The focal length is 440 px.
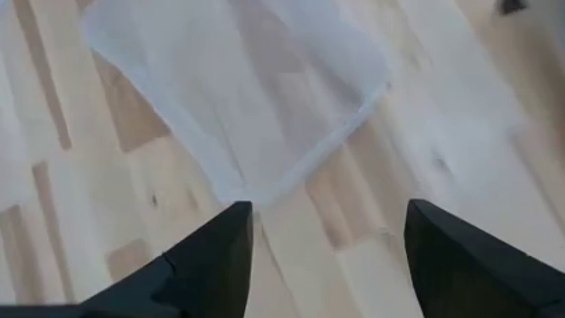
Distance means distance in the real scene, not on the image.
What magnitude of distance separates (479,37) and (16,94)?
0.429 meters

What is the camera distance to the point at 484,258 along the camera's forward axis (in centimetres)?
7.4

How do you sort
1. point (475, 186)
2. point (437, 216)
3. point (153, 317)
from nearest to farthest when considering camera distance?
1. point (153, 317)
2. point (437, 216)
3. point (475, 186)

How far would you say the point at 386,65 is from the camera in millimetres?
361

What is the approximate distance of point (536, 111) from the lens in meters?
0.332

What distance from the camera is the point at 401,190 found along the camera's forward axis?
1.120 feet

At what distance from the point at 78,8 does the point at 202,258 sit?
439 millimetres

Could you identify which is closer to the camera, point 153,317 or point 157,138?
point 153,317

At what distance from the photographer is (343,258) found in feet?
1.120

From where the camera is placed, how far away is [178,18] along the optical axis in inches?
16.10

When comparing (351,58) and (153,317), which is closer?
(153,317)

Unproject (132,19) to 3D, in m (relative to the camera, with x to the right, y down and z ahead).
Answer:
(-0.143, -0.134, 0.419)

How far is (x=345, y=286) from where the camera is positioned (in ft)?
1.107

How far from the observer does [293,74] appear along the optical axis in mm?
376

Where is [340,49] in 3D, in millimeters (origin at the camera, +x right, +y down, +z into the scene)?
(49, -94, 372)

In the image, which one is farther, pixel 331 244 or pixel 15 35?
pixel 15 35

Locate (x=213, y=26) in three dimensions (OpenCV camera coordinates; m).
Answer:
(-0.063, -0.122, 0.400)

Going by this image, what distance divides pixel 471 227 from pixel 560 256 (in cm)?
28.1

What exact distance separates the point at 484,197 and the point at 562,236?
2.30 inches

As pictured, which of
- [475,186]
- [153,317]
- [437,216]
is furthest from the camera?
[475,186]

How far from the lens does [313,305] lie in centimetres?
34.0

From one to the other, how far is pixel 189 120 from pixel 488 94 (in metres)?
0.248

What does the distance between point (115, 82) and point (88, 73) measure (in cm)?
3.2
